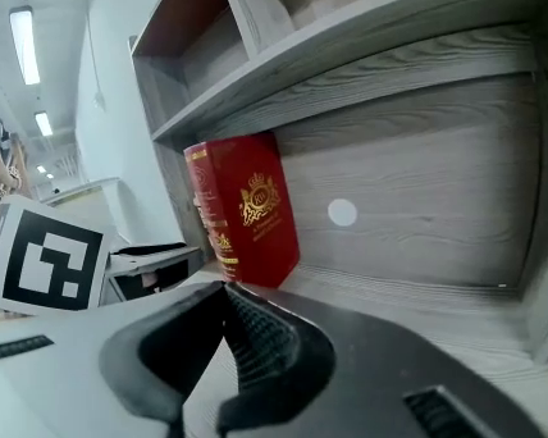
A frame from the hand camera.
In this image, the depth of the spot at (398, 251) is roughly 29.8 cm.
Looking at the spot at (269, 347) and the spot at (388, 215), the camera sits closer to the spot at (269, 347).
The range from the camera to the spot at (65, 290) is 7.0 cm.
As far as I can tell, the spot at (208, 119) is 31.0 cm from the camera.
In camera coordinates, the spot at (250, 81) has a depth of 18.5 cm.
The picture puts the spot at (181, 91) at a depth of 36.3 cm.
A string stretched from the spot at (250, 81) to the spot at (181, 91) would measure 30.2 cm.
